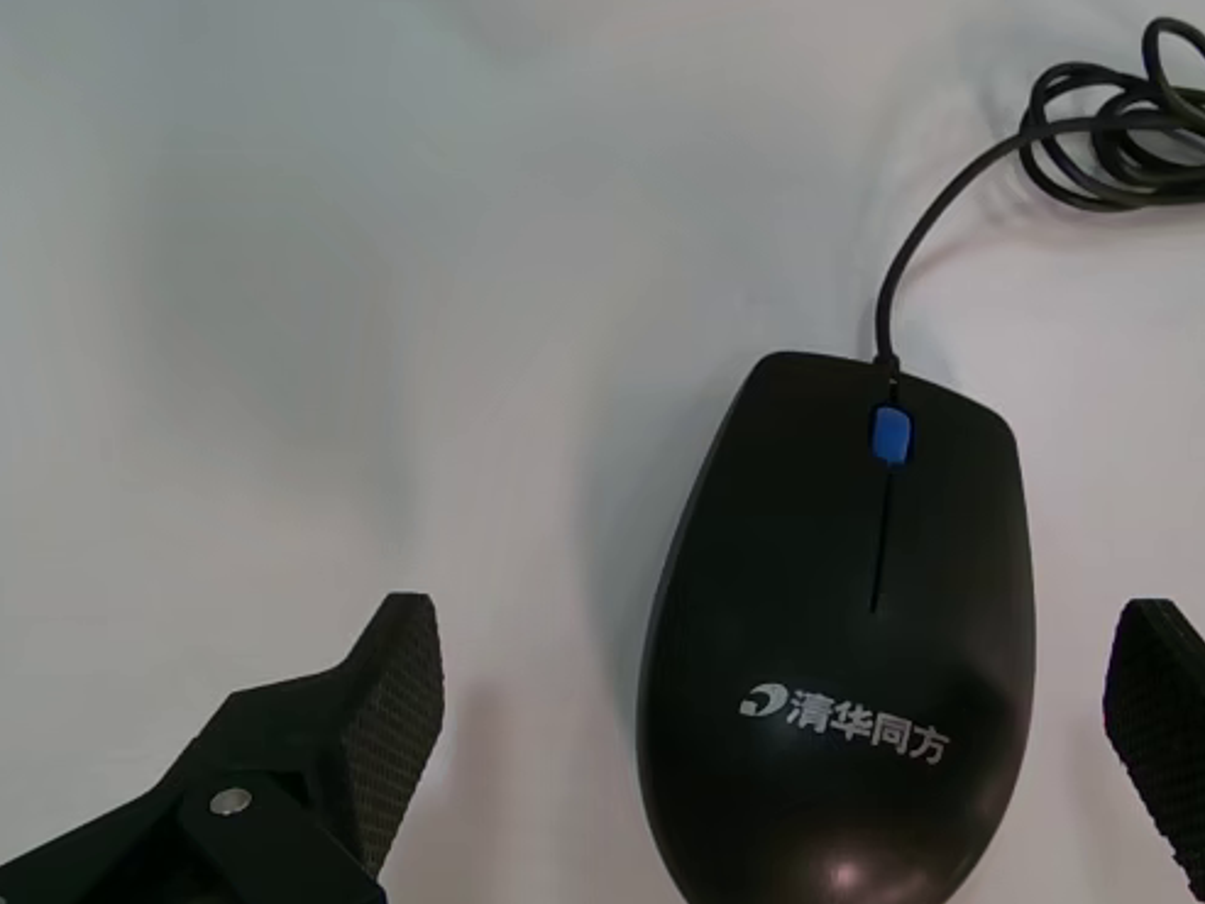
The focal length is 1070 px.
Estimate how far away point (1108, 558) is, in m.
0.223
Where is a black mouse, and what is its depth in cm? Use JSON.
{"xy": [844, 651], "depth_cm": 16.3}
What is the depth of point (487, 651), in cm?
19.0
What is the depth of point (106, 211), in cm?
21.3
